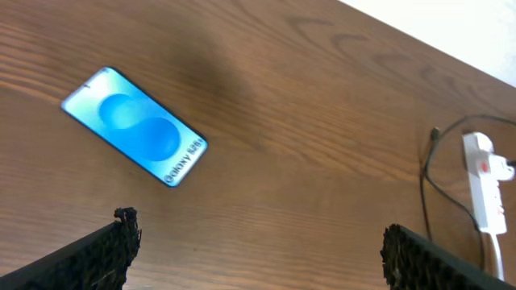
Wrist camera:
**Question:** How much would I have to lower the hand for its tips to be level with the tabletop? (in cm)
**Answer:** roughly 24.4 cm

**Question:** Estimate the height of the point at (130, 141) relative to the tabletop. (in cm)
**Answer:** roughly 0.0 cm

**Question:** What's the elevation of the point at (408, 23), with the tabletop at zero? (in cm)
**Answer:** roughly 2.6 cm

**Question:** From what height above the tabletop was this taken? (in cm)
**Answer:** roughly 33.7 cm

